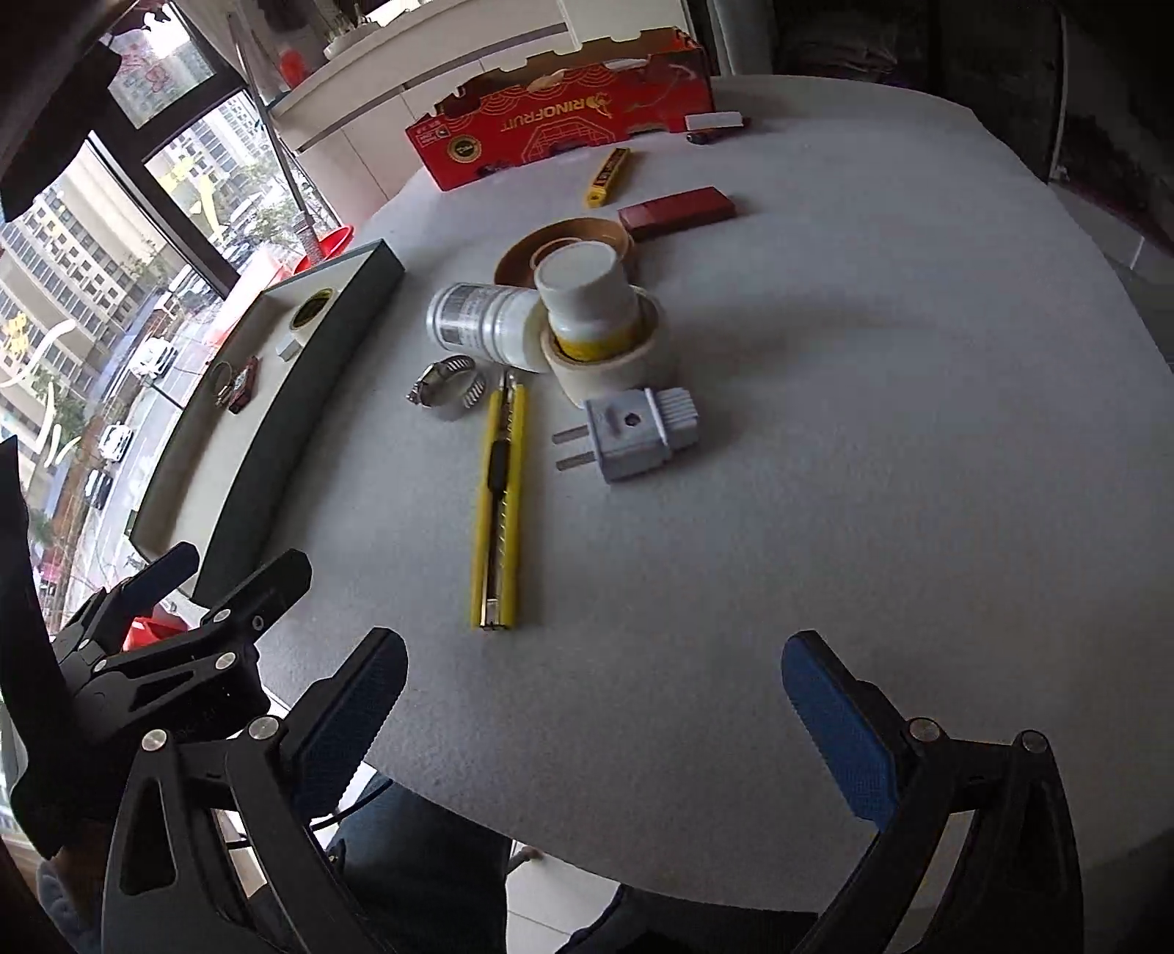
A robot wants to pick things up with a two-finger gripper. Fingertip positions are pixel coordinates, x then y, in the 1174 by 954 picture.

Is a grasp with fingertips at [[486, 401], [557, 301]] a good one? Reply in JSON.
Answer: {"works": true}

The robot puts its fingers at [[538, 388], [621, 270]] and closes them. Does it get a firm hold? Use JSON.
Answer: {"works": true}

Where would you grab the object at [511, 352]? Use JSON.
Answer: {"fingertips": [[531, 393], [644, 269]]}

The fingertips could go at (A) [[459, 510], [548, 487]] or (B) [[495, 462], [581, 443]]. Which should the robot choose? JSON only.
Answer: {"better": "A", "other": "finger_hits_object"}

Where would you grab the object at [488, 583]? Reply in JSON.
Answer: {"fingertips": [[464, 486], [547, 472]]}

